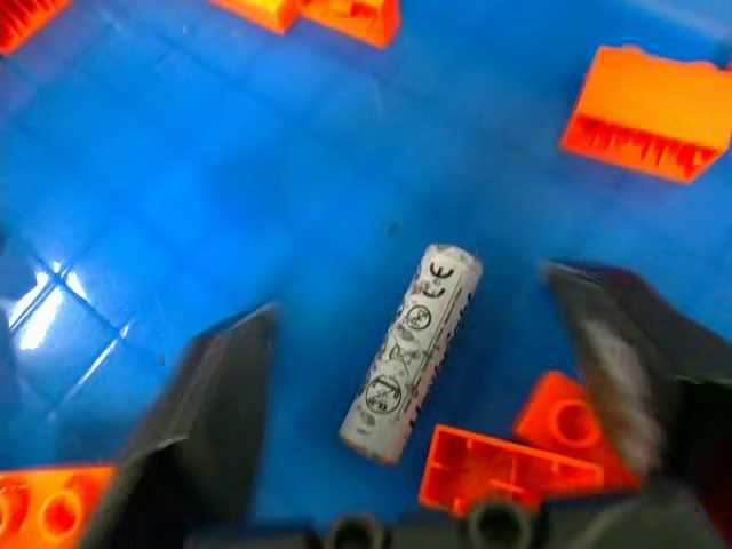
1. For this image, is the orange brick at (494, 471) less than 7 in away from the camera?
yes
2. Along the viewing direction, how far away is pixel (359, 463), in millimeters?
roughly 106 mm
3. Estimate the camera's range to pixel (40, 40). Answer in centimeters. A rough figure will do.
roughly 15 cm
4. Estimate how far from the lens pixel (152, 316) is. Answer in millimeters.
roughly 120 mm
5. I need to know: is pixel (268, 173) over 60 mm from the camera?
yes
